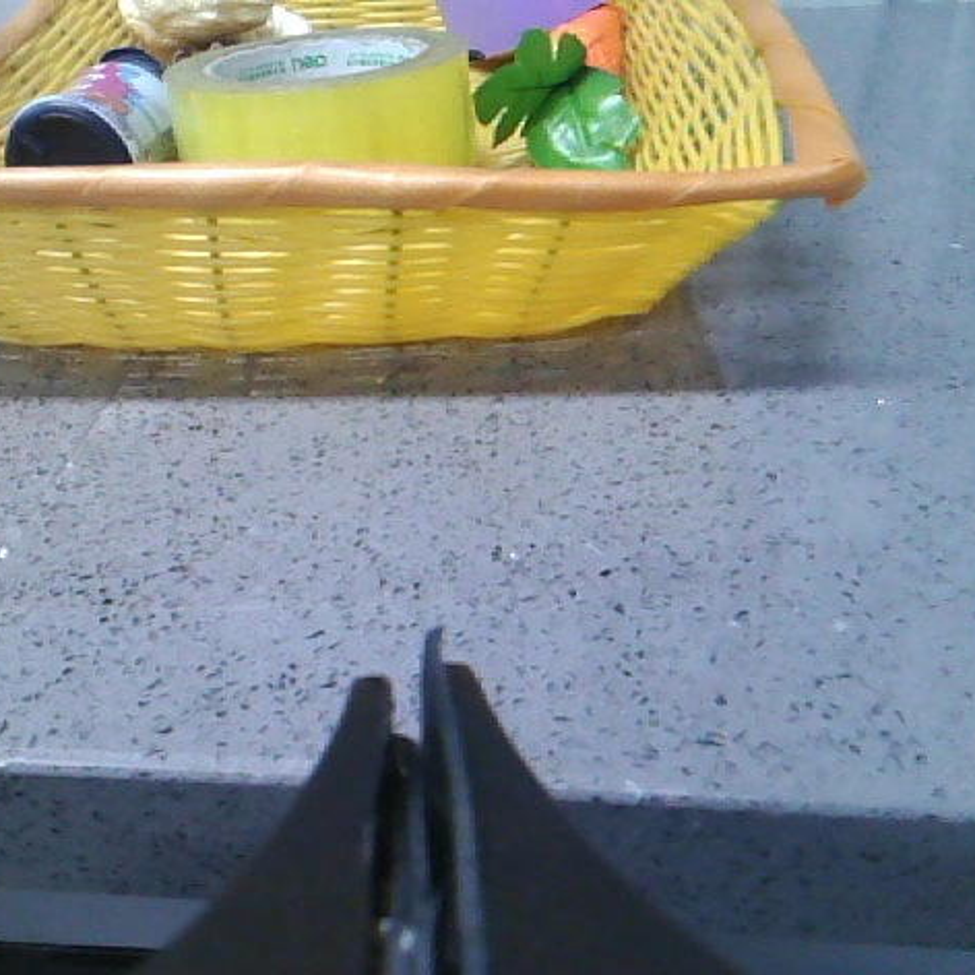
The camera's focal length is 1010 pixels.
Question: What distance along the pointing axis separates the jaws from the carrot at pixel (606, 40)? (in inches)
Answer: 14.4

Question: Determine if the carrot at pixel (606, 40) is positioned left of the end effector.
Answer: no

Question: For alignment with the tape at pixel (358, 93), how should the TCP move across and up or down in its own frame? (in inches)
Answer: 0.7 to the left; 2.7 up

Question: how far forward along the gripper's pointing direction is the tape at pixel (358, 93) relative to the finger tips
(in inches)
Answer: 10.0

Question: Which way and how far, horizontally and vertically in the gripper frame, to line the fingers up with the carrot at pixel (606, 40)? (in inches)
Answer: 3.2 to the right; 3.5 up

